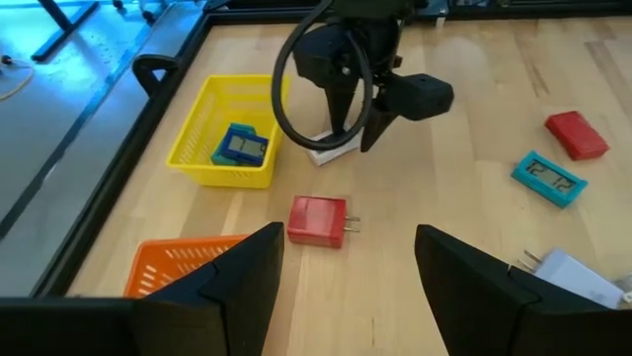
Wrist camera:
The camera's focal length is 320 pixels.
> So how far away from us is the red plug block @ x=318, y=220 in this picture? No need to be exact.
13 in
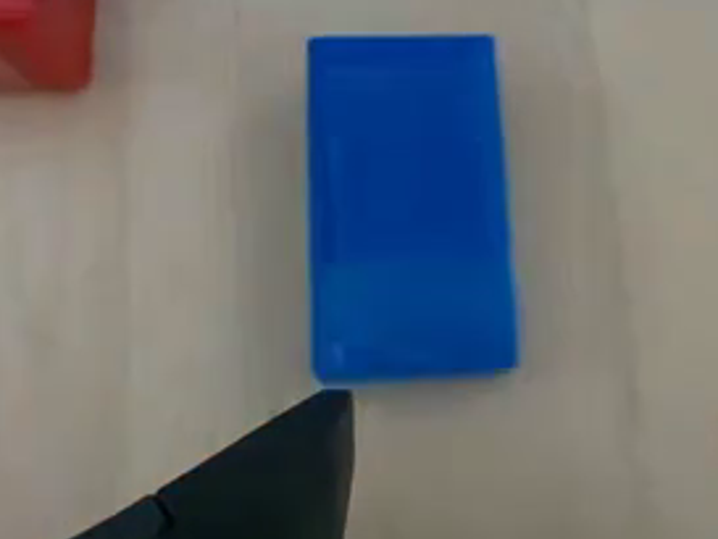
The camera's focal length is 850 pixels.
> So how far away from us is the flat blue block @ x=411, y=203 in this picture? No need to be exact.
6 in
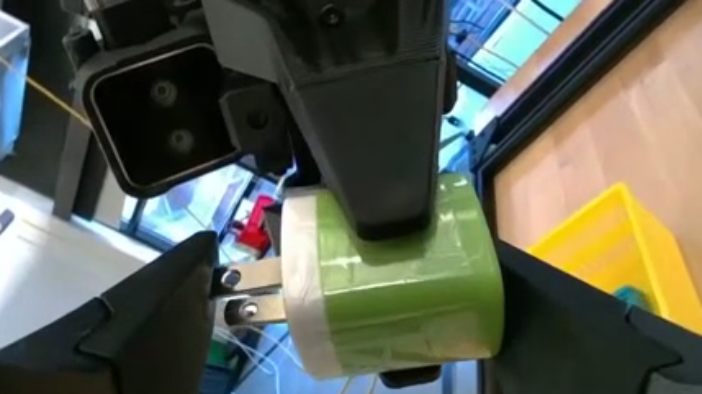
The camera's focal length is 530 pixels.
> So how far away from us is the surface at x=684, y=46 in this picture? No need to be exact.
20 in
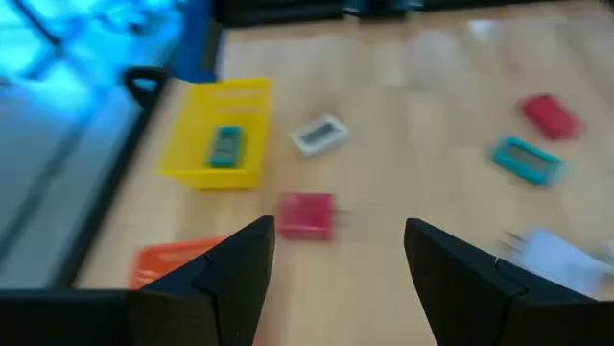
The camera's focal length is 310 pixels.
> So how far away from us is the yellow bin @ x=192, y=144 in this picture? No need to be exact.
16 in
